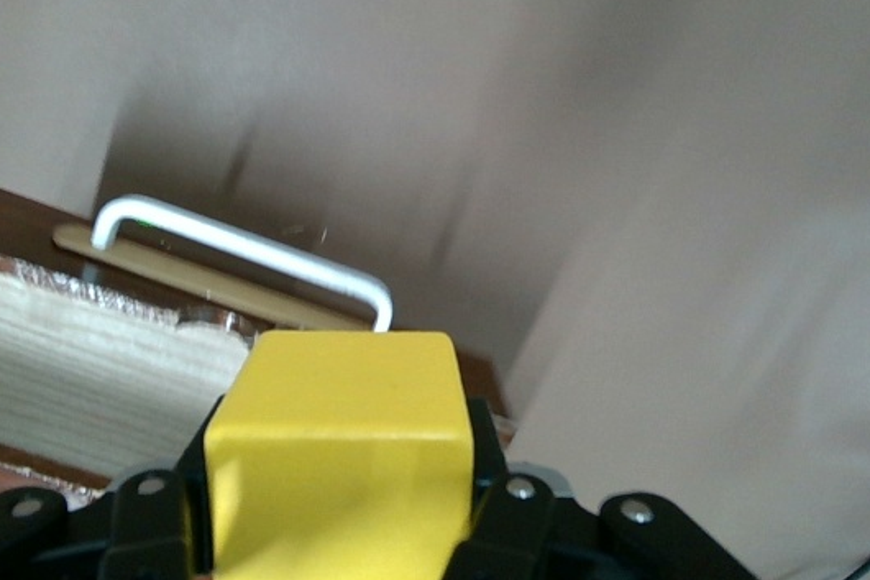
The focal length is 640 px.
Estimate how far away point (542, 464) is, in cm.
56.0
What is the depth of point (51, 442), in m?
0.414
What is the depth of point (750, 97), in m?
0.471
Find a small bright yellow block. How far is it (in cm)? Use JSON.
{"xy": [340, 444], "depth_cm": 11.7}
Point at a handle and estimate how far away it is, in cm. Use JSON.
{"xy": [340, 280], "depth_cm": 35.6}
